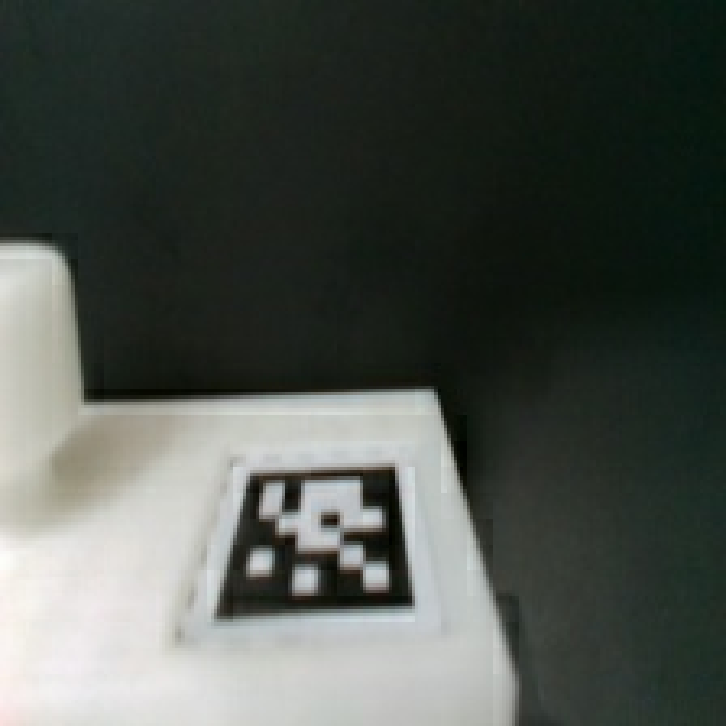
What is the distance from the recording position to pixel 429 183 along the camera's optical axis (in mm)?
83

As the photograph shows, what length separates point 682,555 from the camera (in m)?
0.097

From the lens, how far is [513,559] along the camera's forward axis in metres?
0.096

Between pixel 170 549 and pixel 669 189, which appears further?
pixel 669 189

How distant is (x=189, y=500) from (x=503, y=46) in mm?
59

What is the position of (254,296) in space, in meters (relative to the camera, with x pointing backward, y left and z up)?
(-0.085, 0.019, 0.006)

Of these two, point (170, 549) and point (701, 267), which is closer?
point (170, 549)

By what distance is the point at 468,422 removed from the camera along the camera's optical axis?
0.296 feet

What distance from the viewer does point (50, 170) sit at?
0.080m

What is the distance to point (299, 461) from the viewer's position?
7.3 centimetres

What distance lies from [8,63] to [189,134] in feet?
0.089

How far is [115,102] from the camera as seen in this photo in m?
0.078

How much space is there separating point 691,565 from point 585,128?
53 mm

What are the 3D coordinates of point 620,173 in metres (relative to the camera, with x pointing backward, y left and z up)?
(-0.084, -0.041, 0.017)

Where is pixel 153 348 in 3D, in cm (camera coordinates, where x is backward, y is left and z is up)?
(-8.6, 3.6, 0.1)

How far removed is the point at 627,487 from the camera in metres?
0.094

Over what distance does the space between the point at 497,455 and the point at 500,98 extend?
3.5 centimetres

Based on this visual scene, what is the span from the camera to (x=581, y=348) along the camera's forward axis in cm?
8.9

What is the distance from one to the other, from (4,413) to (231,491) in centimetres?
2.7

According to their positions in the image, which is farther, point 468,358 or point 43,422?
point 468,358

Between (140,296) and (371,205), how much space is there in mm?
39
